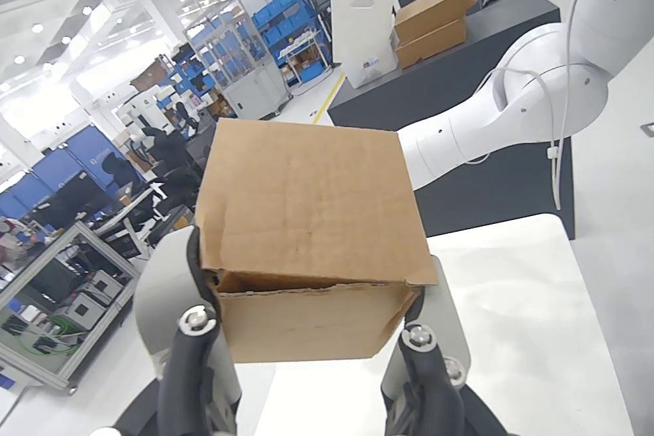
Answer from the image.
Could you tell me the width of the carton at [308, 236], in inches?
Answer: About 3.1 in
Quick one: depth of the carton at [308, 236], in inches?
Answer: About 4.2 in
